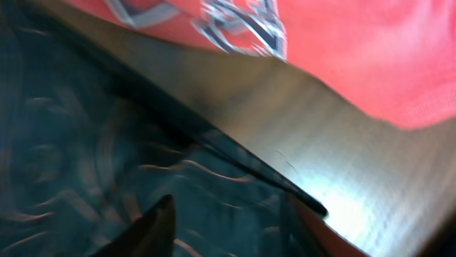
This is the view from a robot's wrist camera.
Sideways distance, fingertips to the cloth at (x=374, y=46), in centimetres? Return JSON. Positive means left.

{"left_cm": -8.9}

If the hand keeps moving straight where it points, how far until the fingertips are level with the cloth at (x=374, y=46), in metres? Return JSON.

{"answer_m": 0.074}

